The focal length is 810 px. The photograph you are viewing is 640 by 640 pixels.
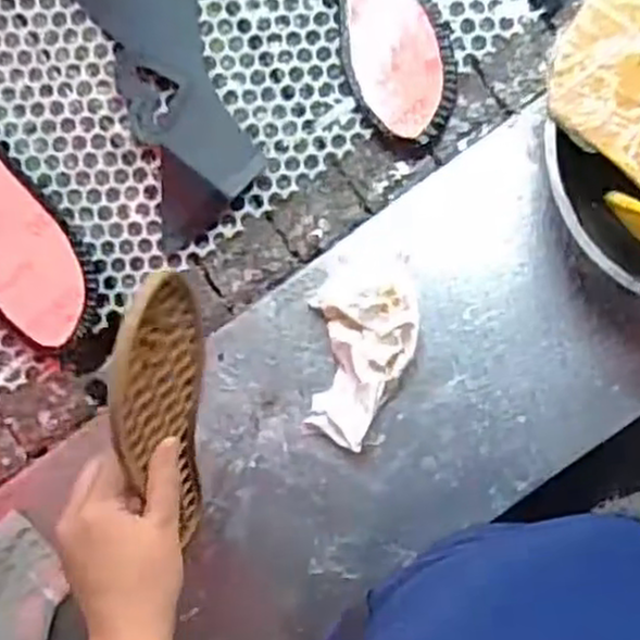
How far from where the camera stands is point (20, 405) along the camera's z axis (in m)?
0.647

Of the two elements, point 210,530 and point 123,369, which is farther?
point 210,530

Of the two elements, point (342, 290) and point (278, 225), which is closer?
point (342, 290)

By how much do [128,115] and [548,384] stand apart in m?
0.378

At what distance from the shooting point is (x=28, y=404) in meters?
0.646

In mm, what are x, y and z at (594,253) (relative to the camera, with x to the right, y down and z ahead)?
(185, -43, 535)

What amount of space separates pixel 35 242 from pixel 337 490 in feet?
0.969

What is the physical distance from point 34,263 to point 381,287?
267 millimetres

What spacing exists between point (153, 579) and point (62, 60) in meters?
0.412

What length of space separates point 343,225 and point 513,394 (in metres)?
0.187

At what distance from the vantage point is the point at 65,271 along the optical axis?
0.639m

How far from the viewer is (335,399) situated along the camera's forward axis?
59.4 centimetres

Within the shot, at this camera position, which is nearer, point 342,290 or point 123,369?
point 123,369

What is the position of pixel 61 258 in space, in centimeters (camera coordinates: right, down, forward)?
(-19.4, -4.4, 64.0)

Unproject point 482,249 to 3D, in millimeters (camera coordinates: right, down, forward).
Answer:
(123, -51, 606)

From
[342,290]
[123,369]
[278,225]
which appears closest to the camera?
[123,369]

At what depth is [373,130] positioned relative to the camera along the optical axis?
0.637 meters

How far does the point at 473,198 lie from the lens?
2.034 feet

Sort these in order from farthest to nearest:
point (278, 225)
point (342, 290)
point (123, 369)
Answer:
point (278, 225), point (342, 290), point (123, 369)

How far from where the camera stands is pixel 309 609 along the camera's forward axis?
58.4cm

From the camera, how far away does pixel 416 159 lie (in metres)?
0.638

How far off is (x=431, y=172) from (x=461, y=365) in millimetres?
154

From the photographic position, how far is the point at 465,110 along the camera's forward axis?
635mm
